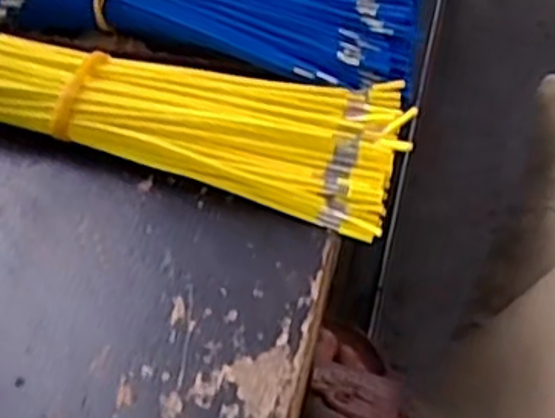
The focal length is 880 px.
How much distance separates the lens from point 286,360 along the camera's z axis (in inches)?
13.68

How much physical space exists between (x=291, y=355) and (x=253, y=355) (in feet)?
0.050

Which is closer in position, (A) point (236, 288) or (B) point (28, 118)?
(A) point (236, 288)

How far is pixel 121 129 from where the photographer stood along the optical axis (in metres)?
0.406

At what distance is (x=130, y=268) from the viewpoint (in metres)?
0.384

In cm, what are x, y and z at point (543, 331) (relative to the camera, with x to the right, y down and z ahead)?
(13.8, 6.3, 45.9)

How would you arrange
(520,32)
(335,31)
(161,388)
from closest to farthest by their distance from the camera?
(161,388), (335,31), (520,32)

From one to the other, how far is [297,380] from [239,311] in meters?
0.040

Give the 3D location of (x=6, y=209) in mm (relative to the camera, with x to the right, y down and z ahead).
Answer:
(-127, 0, 412)

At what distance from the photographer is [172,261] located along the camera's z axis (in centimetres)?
38.3

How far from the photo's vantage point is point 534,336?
463 mm

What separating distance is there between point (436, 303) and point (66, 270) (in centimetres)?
66.7

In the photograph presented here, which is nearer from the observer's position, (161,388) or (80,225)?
(161,388)

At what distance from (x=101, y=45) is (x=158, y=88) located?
0.073 metres

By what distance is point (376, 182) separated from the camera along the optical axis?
0.382 metres

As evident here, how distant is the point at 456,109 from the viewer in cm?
110.5

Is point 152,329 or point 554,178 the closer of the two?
point 152,329

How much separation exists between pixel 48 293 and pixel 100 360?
0.044 meters

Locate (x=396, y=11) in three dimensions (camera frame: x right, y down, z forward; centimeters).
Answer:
(5.7, -9.5, 42.4)

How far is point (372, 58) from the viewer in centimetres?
42.5

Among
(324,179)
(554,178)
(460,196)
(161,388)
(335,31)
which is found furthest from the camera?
(460,196)

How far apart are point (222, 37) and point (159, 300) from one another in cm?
14.1

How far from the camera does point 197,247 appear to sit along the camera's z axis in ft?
1.264
